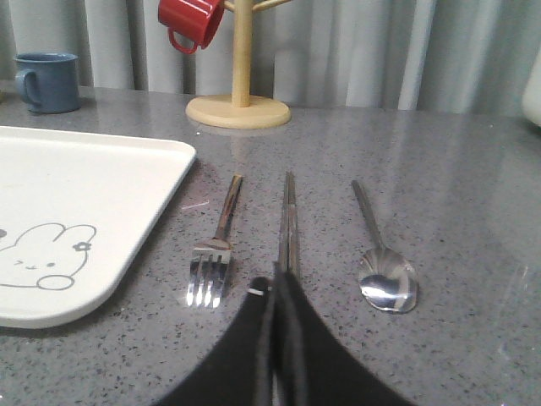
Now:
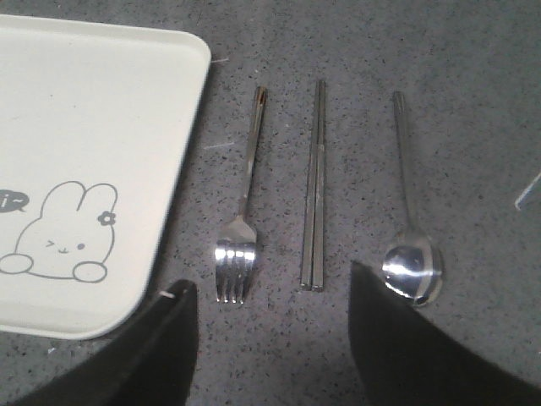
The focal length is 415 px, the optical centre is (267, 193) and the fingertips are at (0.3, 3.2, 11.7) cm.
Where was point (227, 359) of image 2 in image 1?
[196, 353]
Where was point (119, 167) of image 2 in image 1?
[101, 215]
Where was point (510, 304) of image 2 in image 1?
[491, 312]
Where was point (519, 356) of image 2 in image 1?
[512, 351]
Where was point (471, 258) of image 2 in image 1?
[443, 279]
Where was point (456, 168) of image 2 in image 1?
[415, 223]
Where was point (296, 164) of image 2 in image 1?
[269, 218]
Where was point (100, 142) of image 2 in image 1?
[86, 201]
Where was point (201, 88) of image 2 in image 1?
[185, 170]
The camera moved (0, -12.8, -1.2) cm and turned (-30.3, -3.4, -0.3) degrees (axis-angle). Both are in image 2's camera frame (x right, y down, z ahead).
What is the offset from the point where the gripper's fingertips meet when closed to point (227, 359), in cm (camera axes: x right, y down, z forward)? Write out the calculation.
Match in image 1: (196, 353)
Lens distortion: small
Without the rotation = (196, 353) rotated by (30.3, 3.4, 0.3) degrees = (225, 125)
Shift in y = 125 − 359 = -234 px
Pixels from centre = 125 − 193 = -68 px
Depth = (focal length × move down − pixels from centre × move ahead) ÷ shift = (415 × (-12.8) − (-68) × (-1.2)) ÷ (-234) = (-5312 − 81.6) ÷ (-234) = -5393.6 ÷ (-234) = 23.0 cm
Right of the camera = (x − centre x) × depth ÷ focal length = (227 − 267) × 23.0 ÷ 415 = -2.2 cm
Down from the camera = (y − centre y) × depth ÷ focal length = (359 − 193) × 23.0 ÷ 415 = 9.2 cm
From the fingertips = (right, down, depth) − fingertips = (-2.2, 9.2, 23.0) − (0.3, 3.2, 11.7) = (-2.5, 6.0, 11.3) cm
Between the fingers? no
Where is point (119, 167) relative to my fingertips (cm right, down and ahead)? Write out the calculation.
Match in image 1: (101, 215)
Lens distortion: small
Without the rotation = (101, 215) rotated by (30.3, 3.4, 0.3) degrees = (112, -20)
Shift in y = -20 − 167 = -187 px
Pixels from centre = -20 − 193 = -213 px
Depth = (focal length × move down − pixels from centre × move ahead) ÷ shift = (415 × (-12.8) − (-213) × (-1.2)) ÷ (-187) = (-5312 − 255.6) ÷ (-187) = -5567.6 ÷ (-187) = 29.8 cm
Right of the camera = (x − centre x) × depth ÷ focal length = (119 − 267) × 29.8 ÷ 415 = -10.6 cm
Down from the camera = (y − centre y) × depth ÷ focal length = (167 − 193) × 29.8 ÷ 415 = -1.9 cm
From the fingertips = (right, down, depth) − fingertips = (-10.6, -1.9, 29.8) − (0.3, 3.2, 11.7) = (-10.9, -5.1, 18.1) cm
Between the fingers? no
